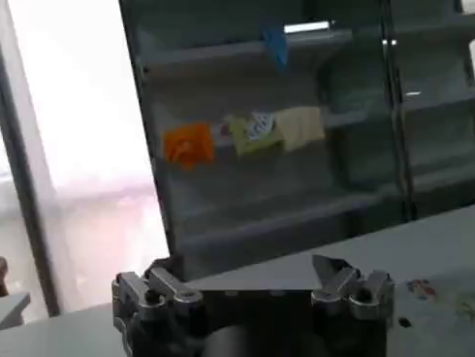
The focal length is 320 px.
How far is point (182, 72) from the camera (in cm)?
136.0
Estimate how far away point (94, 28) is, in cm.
163.4
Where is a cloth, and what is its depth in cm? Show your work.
Location: (187, 141)
Endpoints: (165, 154), (212, 139)
Apparent size = √((212 − 165)² + (154 − 139)²) = 49 px
True size ≈ 18.3 cm
Depth = focal length × true size ÷ apparent size = 320 × 18.3 ÷ 49 = 119.5 cm
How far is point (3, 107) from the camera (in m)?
1.599
